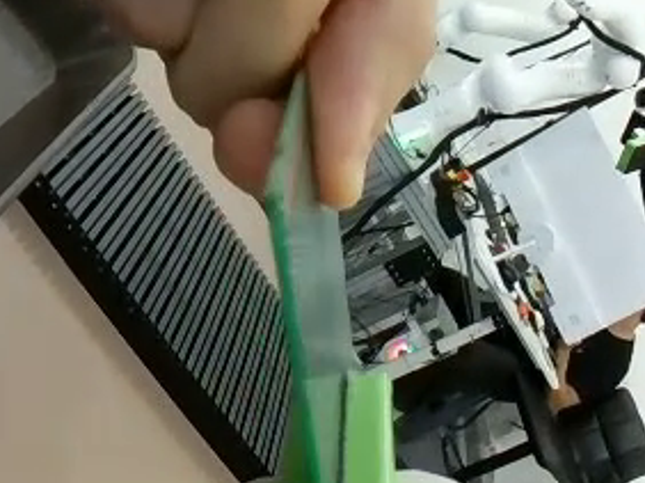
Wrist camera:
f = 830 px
The camera depth at the surface at column 177, row 344 is 51.0 centimetres.
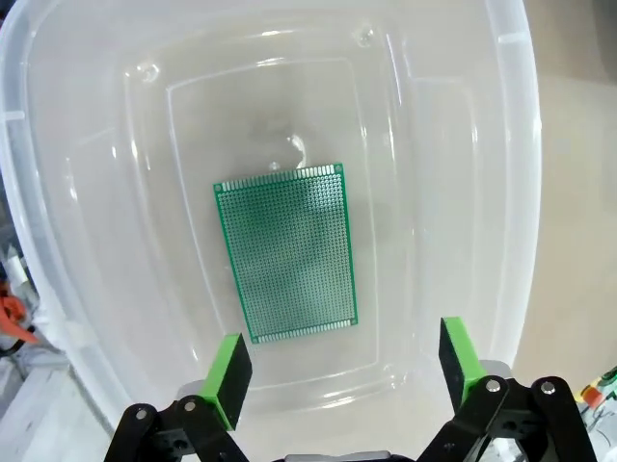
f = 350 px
The camera depth at the light-green gridded PCB @ column 286, row 253 is 23.0 centimetres.
